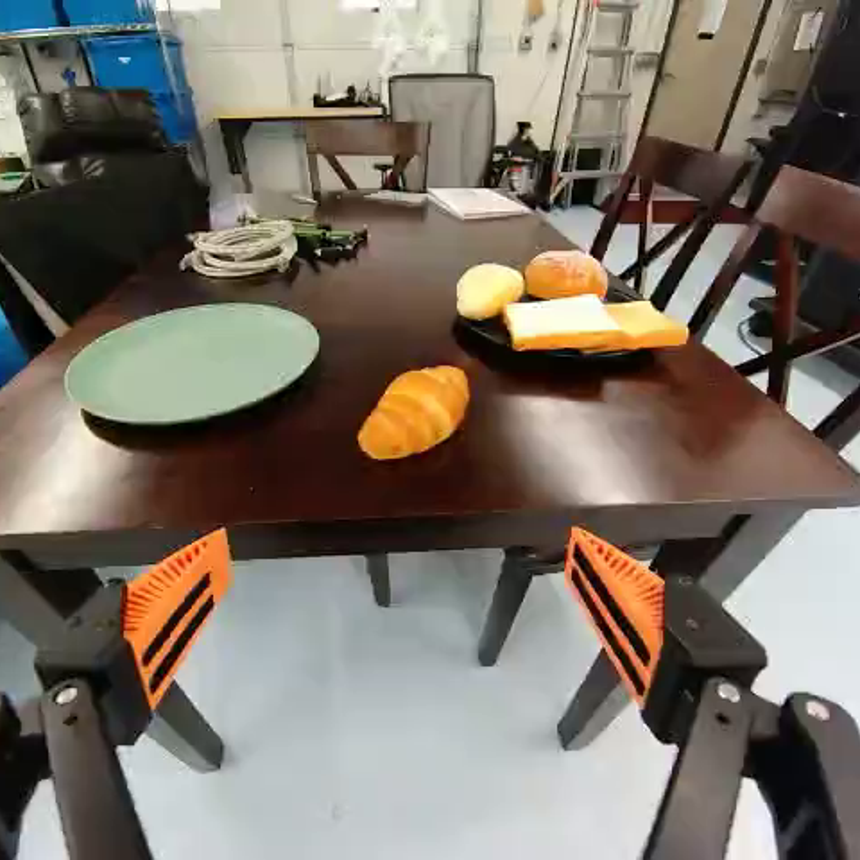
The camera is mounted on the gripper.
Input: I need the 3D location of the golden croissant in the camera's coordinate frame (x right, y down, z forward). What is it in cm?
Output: [1.6, -3.0, 34.0]
